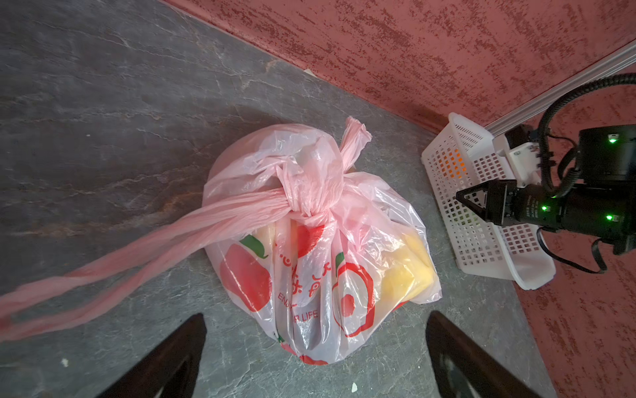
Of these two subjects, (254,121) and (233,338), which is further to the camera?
(254,121)

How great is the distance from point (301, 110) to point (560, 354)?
0.839 m

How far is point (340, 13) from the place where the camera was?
0.373 metres

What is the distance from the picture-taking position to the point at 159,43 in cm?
28.3

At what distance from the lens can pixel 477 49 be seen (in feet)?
1.520

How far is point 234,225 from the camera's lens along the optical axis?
172mm

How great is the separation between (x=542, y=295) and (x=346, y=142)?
73.1 centimetres

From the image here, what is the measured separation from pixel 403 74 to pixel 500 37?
0.185m

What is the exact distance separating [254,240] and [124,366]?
0.128m

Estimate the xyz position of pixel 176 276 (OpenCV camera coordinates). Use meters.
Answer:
(-0.130, 0.069, 0.209)

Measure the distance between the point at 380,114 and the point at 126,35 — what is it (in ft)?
1.533

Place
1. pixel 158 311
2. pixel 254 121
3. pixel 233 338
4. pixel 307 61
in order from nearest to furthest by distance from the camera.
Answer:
1. pixel 158 311
2. pixel 233 338
3. pixel 254 121
4. pixel 307 61

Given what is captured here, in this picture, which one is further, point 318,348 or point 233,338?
point 233,338

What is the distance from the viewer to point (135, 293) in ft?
0.620

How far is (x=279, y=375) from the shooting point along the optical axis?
226 mm

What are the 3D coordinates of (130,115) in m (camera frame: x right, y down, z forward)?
(-0.196, -0.080, 0.235)

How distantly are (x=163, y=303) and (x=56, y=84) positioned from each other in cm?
21.7

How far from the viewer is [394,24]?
397 mm

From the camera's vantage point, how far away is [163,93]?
0.264m

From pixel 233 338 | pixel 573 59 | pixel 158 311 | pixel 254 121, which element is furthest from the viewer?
pixel 573 59

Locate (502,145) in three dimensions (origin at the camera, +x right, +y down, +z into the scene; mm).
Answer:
(303, -78, 363)

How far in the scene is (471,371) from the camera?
64 millimetres
